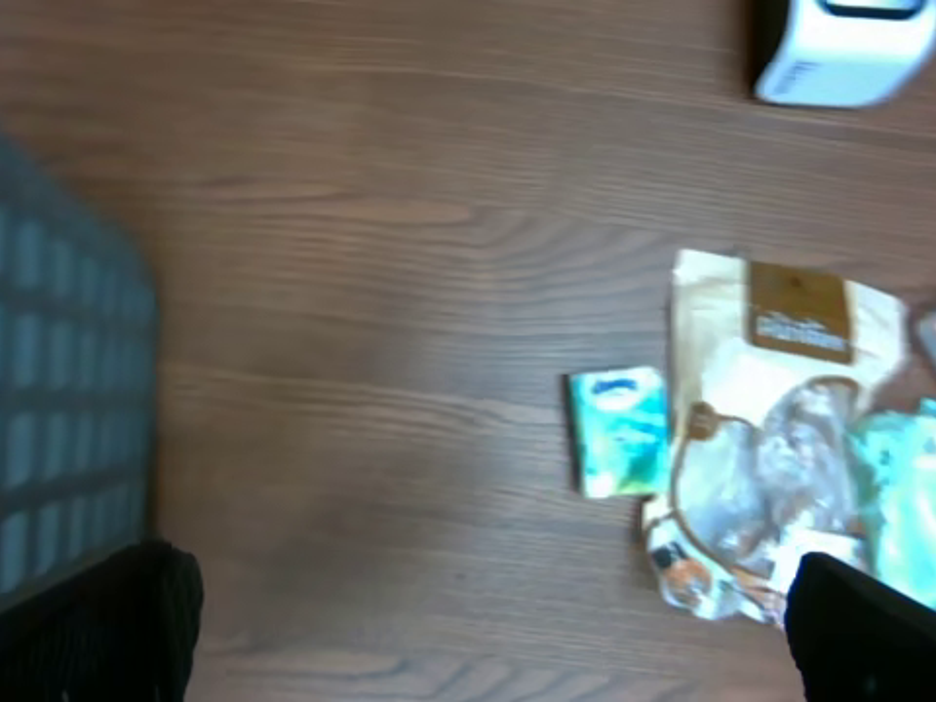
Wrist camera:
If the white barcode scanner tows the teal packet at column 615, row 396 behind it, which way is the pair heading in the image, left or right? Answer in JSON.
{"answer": "right"}

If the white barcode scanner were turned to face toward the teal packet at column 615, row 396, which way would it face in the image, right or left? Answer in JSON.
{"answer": "left"}

